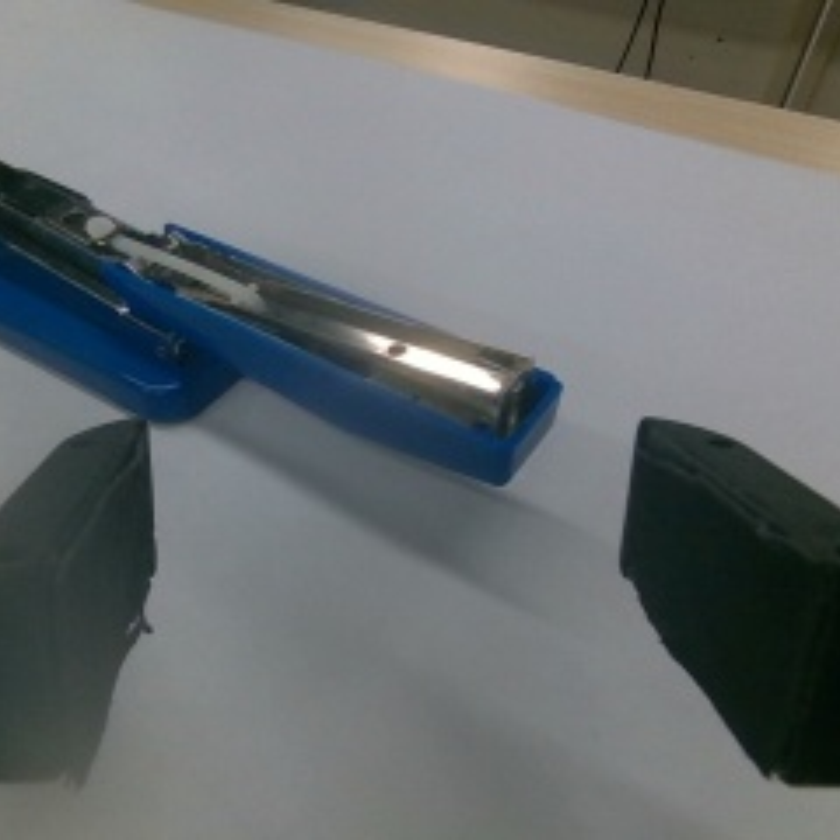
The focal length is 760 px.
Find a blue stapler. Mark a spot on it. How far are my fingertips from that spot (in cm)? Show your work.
Where the fingertips would meet: at (381, 463), depth ~ 11.2 cm
Blue stapler: at (155, 313), depth ~ 18.8 cm
Ahead = object depth - fingertip depth = 18.8 - 11.2 = 7.6 cm
Right of the fingertips ~ -5.0 cm
Down from the fingertips ~ -3.2 cm
Distance = sqrt(ahead**2 + right**2 + down**2) = sqrt(7.6**2 + (-5.0)**2 + (-3.2)**2) = 9.6 cm
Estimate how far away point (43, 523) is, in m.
0.075
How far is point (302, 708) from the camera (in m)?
0.141
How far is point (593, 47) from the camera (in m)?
1.278
